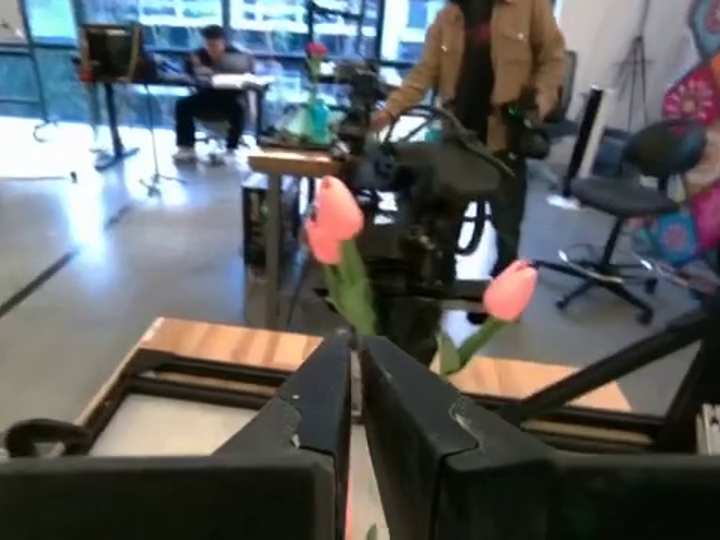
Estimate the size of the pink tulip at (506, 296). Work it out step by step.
True span ≈ 5.2 cm
Endpoints: (493, 315), (530, 264)
Apparent span = sqrt((530 - 493)^2 + (315 - 264)^2) = 63 px
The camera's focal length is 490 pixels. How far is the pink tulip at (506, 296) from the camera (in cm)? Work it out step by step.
Depth = focal length * true span / apparent span = 490 * 5.2 / 63 = 40.4 cm
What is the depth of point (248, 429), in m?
0.07
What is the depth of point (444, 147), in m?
0.44
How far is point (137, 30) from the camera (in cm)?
354.9
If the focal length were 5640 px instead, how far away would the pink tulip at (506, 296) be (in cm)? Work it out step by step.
Depth = focal length * true span / apparent span = 5640 * 5.2 / 63 = 465.5 cm
